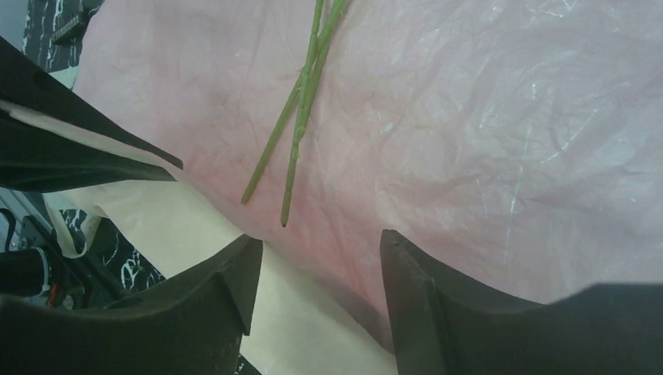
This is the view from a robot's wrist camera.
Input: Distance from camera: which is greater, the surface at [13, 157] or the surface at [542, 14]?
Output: The surface at [542, 14].
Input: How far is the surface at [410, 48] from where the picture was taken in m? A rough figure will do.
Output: 0.21m.
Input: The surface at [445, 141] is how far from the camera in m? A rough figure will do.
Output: 0.20m.
